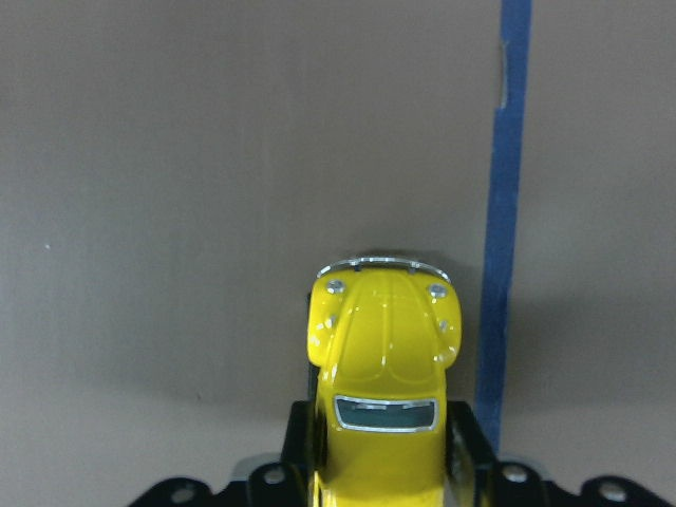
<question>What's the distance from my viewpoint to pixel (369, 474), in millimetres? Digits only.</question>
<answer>132</answer>
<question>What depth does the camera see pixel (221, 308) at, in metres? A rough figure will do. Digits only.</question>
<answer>0.17</answer>
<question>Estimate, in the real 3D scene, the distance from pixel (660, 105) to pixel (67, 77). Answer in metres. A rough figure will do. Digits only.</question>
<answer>0.20</answer>
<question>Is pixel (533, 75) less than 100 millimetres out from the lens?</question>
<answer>no</answer>
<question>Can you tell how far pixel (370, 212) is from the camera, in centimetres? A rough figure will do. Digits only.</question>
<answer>16</answer>
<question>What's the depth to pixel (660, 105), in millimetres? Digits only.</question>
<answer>163</answer>
